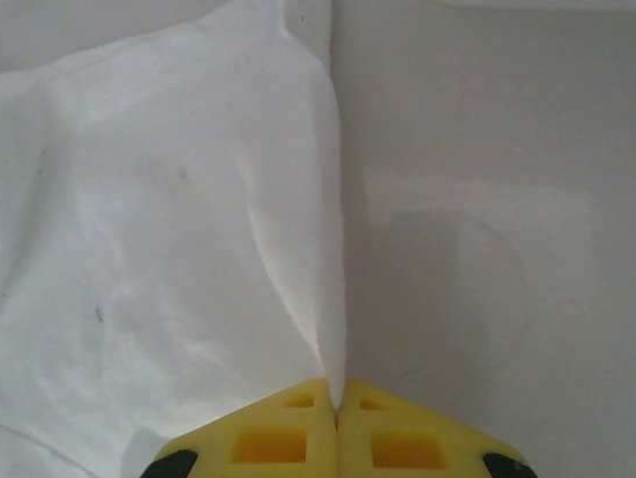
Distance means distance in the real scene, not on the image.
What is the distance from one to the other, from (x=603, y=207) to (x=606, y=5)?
0.061 metres

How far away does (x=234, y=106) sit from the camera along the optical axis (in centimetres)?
15.2

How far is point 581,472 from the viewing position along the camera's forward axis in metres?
0.136

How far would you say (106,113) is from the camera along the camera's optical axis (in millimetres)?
164

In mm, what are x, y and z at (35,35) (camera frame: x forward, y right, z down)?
(174, -107, -77)

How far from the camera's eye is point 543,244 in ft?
0.455

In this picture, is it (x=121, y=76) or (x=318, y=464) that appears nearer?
(x=318, y=464)

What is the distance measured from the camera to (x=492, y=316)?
14.2 cm

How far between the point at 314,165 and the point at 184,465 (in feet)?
0.331

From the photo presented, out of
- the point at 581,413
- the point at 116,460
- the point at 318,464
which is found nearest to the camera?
the point at 318,464

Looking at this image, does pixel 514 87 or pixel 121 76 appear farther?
pixel 121 76

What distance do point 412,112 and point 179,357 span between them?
0.112 meters

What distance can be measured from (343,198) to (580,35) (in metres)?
0.089

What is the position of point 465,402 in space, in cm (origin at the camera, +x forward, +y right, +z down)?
(14.3, 4.7, 5.2)

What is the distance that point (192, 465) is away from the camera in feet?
0.202

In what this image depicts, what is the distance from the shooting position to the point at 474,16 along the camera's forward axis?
0.143 m

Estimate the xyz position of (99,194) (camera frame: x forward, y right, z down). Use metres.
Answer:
(0.162, -0.077, -0.016)

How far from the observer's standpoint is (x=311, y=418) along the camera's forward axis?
0.074 metres

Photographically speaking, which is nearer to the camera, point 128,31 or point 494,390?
point 494,390

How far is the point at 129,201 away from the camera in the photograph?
15.9 cm

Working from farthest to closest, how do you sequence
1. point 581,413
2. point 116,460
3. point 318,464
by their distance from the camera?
point 116,460 > point 581,413 > point 318,464

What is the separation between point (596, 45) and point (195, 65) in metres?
0.129
